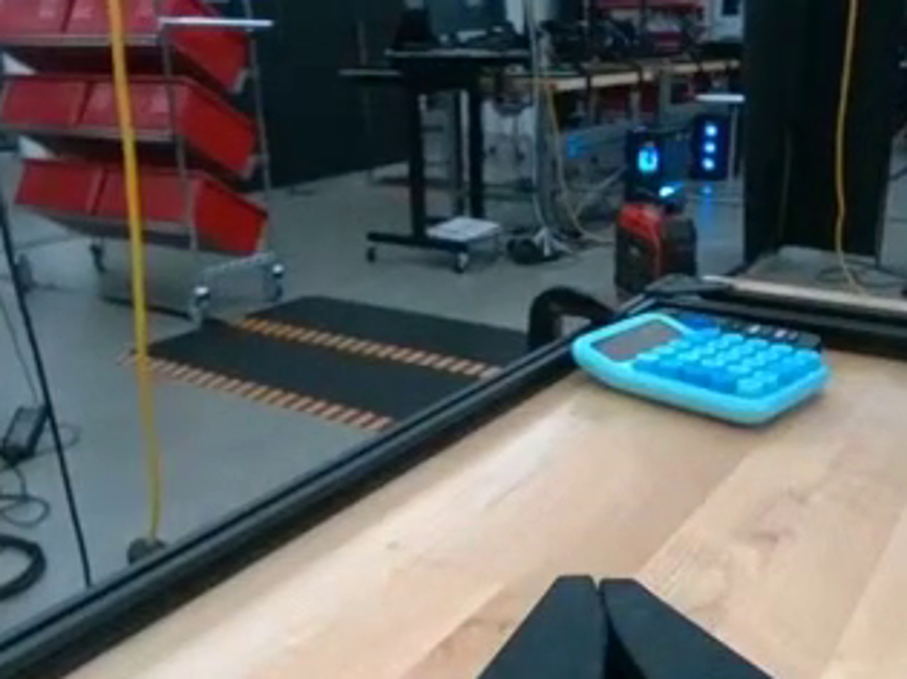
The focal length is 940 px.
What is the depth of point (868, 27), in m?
3.737
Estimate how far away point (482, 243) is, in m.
4.560
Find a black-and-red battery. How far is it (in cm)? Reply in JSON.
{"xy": [657, 243], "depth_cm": 372.1}
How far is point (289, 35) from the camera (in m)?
4.594
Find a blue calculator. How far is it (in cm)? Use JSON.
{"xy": [724, 369], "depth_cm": 61.1}
